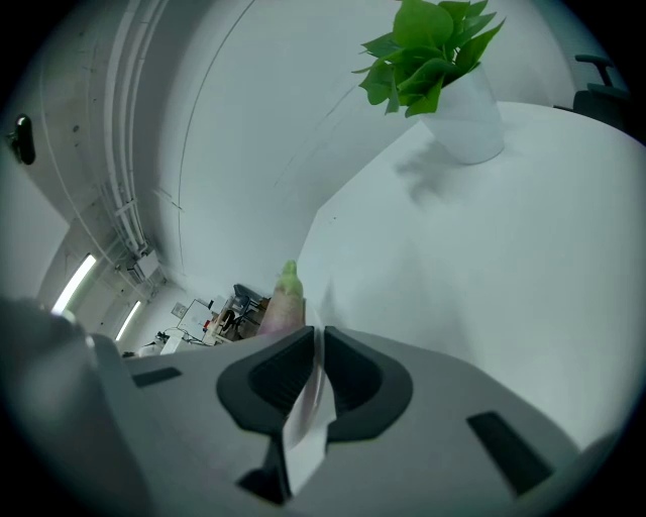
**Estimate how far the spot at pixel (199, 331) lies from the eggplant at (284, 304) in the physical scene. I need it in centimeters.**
They're about 504.3cm apart.

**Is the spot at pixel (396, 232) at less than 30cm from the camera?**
Yes

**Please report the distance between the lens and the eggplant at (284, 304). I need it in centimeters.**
I'd say 12.7cm.

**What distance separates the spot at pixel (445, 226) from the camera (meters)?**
I'd say 0.126m.

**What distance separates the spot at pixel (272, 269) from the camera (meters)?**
Looks like 2.208m.

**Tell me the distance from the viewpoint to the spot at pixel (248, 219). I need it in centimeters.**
Depth: 161.0cm.

